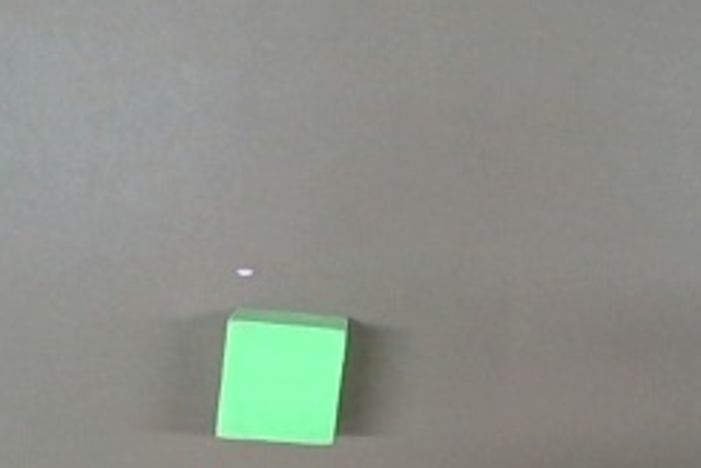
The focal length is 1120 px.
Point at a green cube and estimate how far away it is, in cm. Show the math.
Position in the image: (280, 391)
Opposite edges: (276, 440), (288, 314)
Apparent span = √((288 - 276)² + (440 - 314)²) = 127 px
Actual span ≈ 6.4 cm
Distance = focal length · actual span / apparent span = 1120 · 6.4 / 127 = 56.4 cm
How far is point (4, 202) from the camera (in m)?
0.607
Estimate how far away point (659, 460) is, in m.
0.627
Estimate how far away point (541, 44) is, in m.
0.598
